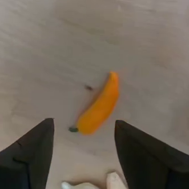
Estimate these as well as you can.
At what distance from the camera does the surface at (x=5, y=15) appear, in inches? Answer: 4.2 inches.
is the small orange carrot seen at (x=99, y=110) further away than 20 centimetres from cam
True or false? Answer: False.
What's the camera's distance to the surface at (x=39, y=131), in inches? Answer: 3.3 inches.
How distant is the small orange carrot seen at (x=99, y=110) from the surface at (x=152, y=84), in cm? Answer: 3.9 centimetres.
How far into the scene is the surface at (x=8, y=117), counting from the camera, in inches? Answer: 5.7 inches.
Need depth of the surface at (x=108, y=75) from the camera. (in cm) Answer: 12.8 centimetres.
